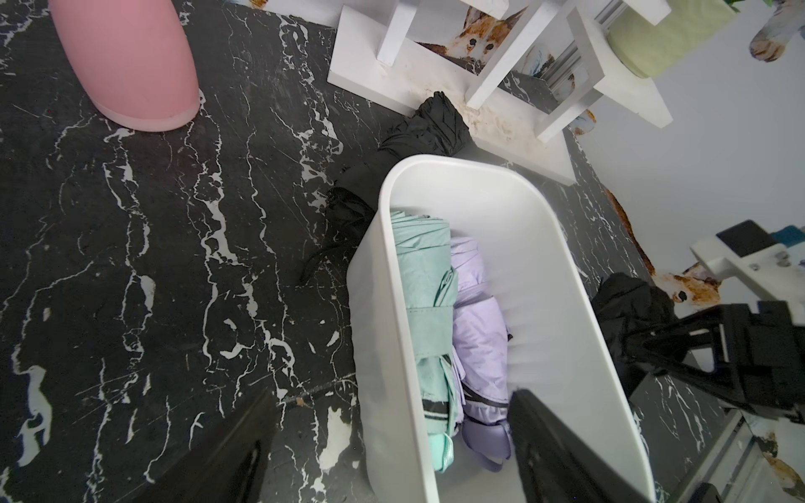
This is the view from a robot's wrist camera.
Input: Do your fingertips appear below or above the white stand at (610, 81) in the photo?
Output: In the photo, the fingertips are below the white stand at (610, 81).
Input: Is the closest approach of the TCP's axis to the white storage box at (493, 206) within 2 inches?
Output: no
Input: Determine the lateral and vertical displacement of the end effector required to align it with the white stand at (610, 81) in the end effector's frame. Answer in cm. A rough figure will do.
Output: The sideways and vertical offset from the gripper's axis to the white stand at (610, 81) is 27 centimeters to the right and 10 centimeters up.
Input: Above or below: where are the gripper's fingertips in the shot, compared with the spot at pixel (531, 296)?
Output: In the shot, the gripper's fingertips are below the spot at pixel (531, 296).
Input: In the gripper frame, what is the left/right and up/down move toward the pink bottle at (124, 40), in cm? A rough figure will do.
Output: Move 19 centimeters to the left and 12 centimeters up.
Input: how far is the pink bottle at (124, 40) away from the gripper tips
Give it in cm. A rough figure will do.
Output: Something like 28 centimeters.
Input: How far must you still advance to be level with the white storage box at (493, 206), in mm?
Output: Approximately 180 millimeters.
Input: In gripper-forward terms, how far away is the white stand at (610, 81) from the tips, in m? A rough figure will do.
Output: Close to 0.34 meters.
